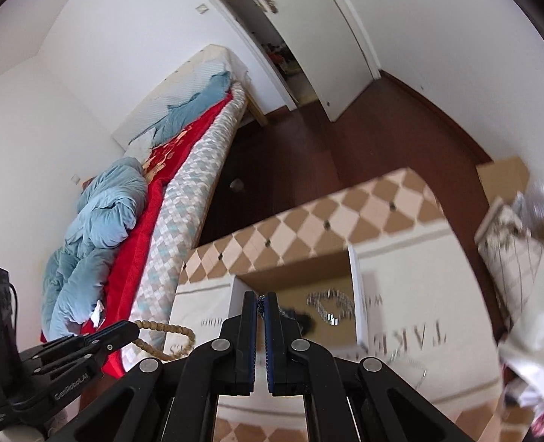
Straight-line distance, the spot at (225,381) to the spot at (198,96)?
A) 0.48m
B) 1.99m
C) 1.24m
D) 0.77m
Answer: B
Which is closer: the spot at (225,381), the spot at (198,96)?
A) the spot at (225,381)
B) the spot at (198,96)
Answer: A
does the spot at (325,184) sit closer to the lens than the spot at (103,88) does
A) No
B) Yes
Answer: B
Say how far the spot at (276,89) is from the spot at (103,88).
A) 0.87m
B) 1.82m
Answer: B
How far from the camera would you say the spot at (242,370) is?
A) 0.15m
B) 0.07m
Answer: B
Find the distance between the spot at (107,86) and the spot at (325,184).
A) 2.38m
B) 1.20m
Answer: A
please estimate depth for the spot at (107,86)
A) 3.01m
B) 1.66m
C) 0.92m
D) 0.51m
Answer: B
